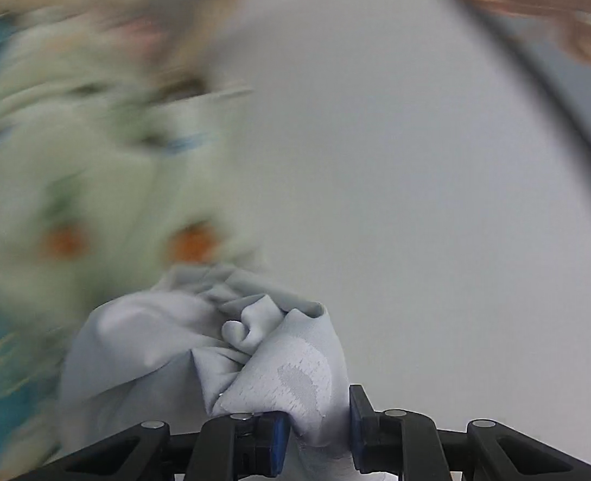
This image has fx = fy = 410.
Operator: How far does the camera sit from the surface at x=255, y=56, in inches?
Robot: Roughly 38.8 in
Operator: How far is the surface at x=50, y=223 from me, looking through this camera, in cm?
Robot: Roughly 36.8 cm
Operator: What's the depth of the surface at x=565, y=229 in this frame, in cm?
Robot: Roughly 47.4 cm
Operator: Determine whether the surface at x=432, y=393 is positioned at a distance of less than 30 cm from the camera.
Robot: No
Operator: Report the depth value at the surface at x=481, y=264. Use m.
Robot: Roughly 0.520 m
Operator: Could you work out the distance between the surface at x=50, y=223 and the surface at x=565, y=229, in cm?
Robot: Roughly 63.8 cm
